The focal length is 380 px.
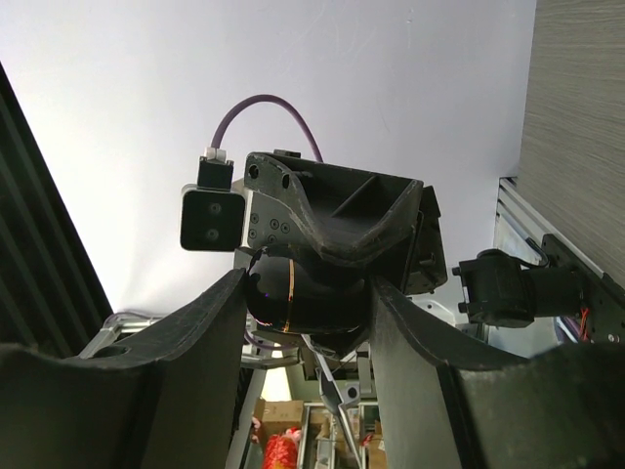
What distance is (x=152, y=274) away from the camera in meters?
0.90

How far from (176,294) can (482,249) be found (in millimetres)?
708

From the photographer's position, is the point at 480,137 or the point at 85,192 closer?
the point at 480,137

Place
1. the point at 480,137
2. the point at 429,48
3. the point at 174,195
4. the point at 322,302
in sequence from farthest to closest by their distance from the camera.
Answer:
1. the point at 174,195
2. the point at 480,137
3. the point at 429,48
4. the point at 322,302

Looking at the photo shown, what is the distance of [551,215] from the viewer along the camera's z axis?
548 millimetres

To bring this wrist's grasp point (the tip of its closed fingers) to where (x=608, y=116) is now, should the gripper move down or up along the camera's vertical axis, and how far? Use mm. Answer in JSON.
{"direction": "up", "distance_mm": 144}

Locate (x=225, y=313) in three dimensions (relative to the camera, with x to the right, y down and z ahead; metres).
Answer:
(-0.025, 0.022, 0.106)

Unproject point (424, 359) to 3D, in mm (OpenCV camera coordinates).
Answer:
(20, 23, 70)

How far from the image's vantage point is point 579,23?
1.472 ft

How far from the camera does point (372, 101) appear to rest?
68.0 cm

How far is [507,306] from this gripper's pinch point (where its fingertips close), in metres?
0.37

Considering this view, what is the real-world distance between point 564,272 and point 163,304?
840 millimetres

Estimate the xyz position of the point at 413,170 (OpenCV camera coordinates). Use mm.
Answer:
(191, -122, 732)

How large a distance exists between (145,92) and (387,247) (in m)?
0.71

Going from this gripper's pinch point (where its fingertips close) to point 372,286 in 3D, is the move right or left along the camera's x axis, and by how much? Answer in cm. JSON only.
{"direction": "right", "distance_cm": 2.3}

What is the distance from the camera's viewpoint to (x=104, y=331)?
0.94m

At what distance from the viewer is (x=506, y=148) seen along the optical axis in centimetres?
69.5

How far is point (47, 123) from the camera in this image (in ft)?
2.46

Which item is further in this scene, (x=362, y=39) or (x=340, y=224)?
(x=362, y=39)

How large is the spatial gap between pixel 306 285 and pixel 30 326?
252.3cm

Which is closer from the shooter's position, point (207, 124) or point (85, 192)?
point (207, 124)

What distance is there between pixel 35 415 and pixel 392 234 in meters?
0.12

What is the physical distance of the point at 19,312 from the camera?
6.558ft

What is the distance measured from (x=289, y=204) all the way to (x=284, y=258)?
5.5 cm

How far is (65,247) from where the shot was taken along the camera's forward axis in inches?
89.32

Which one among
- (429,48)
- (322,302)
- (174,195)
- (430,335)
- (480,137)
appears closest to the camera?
(430,335)

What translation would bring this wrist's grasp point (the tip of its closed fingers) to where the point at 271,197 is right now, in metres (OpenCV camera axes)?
(-0.022, -0.040, 0.079)
